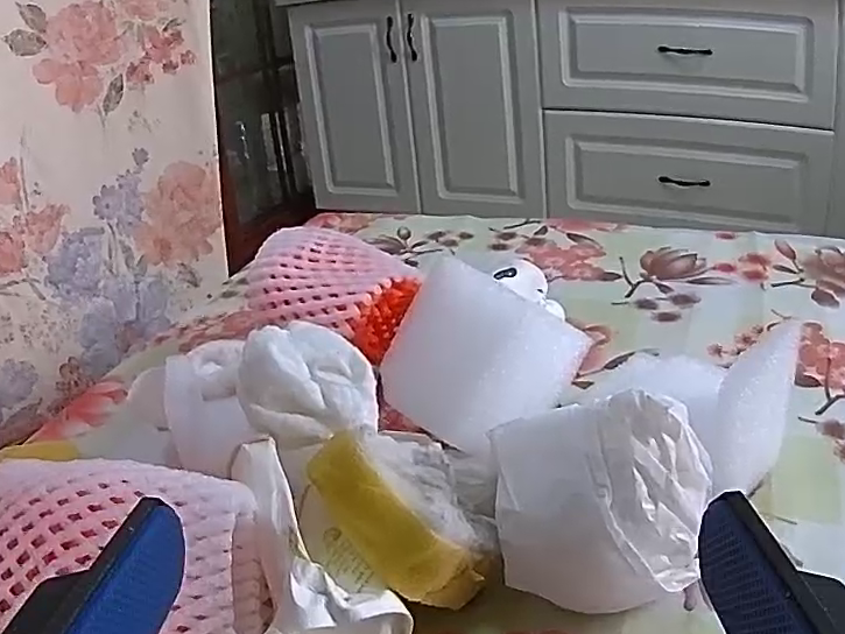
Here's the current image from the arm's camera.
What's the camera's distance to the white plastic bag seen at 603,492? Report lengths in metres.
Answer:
0.211m
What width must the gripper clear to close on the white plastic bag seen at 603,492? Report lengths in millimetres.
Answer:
70mm
